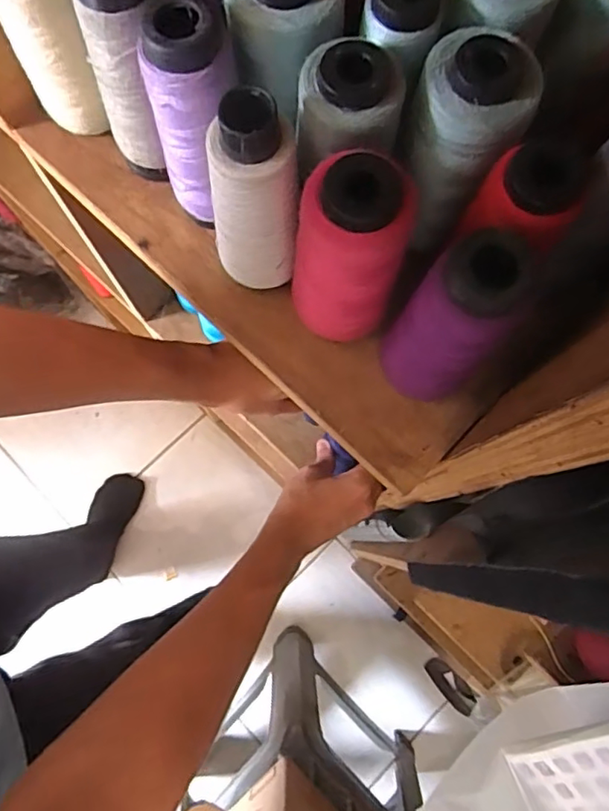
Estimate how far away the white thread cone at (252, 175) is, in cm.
26.5
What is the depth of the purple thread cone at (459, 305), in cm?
25.6
